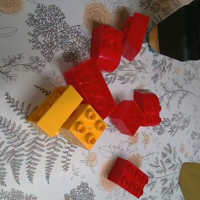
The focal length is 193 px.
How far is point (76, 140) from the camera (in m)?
0.184
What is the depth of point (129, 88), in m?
0.262
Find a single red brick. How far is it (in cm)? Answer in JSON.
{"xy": [128, 177], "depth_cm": 23.6}
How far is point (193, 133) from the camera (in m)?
0.351
